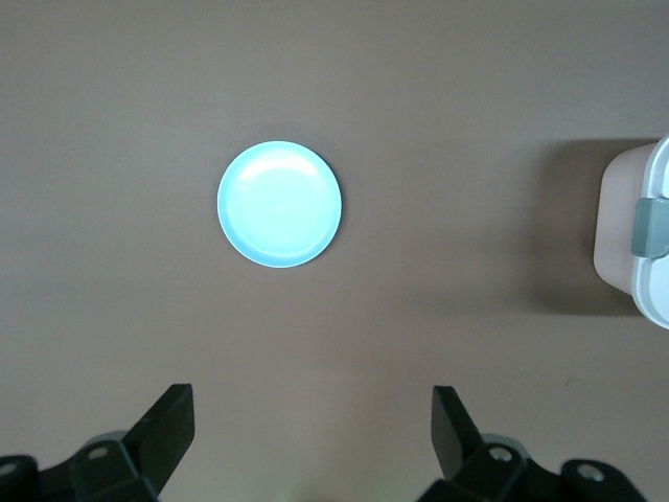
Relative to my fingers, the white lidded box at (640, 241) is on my right.
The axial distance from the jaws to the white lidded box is 0.284 m.
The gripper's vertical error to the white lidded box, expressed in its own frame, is 0.054 m up.
